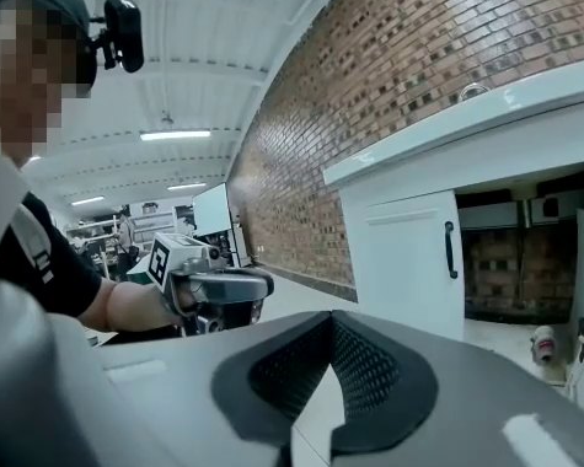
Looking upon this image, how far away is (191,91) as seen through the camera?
7.488 ft

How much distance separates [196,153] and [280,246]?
340.3 cm

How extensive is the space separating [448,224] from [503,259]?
533 mm

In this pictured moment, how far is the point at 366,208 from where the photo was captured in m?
0.488

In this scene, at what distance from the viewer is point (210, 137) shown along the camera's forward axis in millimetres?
3600

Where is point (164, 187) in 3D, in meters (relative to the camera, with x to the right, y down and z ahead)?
(-3.674, -1.229, 4.877)

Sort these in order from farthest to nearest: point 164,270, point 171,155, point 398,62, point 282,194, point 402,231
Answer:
1. point 171,155
2. point 282,194
3. point 398,62
4. point 402,231
5. point 164,270

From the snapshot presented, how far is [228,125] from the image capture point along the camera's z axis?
335.2 centimetres

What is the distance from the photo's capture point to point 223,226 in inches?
143.42

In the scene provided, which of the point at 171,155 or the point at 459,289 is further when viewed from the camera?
the point at 171,155

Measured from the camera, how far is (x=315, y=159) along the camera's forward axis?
4.708ft

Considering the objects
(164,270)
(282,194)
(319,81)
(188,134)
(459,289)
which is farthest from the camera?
(188,134)

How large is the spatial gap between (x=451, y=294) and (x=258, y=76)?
9.933 ft

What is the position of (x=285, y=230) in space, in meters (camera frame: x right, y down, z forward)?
(-0.075, -0.036, 2.212)

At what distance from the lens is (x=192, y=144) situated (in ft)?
12.266

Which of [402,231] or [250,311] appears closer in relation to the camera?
[250,311]

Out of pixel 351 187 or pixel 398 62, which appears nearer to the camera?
pixel 351 187

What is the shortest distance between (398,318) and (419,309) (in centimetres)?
8.9

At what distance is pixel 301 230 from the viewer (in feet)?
6.135

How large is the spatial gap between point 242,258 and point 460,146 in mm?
3866

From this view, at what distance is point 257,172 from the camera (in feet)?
9.010

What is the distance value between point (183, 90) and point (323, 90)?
2.392 meters

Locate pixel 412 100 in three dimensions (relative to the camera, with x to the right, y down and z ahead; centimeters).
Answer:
(54.0, -63.3, 62.5)
